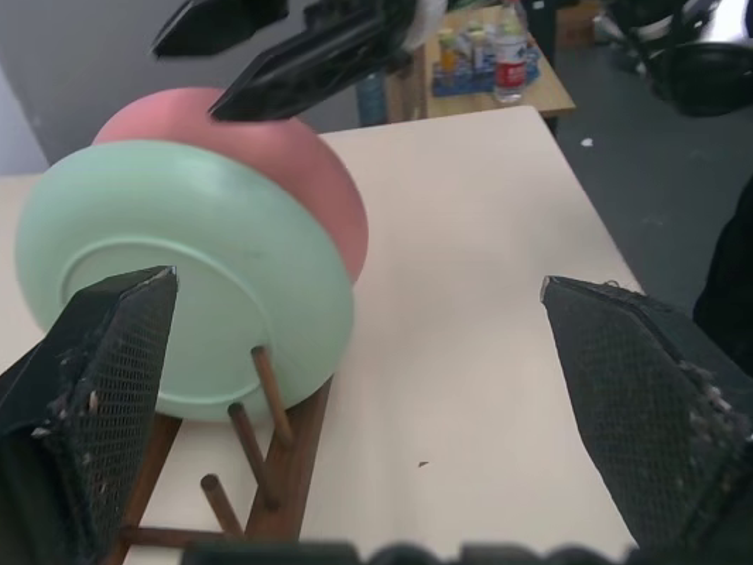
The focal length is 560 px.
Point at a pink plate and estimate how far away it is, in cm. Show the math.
Position in the image: (317, 180)
Opposite edges: (137, 100), (368, 222)
Size in the image = √((368 - 137)² + (222 - 100)²) = 261 px
Real size ≈ 14.0 cm
Distance = focal length · real size / size in the image = 560 · 14.0 / 261 = 30.0 cm
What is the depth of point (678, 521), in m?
0.07
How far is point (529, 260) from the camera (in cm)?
43.9
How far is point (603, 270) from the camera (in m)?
0.42
